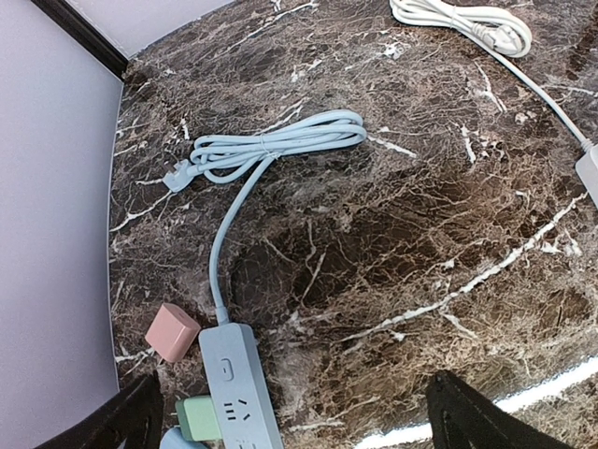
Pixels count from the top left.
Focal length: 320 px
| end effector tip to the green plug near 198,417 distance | 8.1 in |
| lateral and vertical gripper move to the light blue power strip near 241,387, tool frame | 1.7 in to the left, then 5.1 in down |
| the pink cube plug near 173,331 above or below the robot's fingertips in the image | above |
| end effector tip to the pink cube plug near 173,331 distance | 8.4 in |
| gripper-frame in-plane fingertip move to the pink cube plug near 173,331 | 4.4 in to the left, then 4.4 in down |
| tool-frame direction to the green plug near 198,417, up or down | down |
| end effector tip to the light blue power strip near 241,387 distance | 6.6 in |
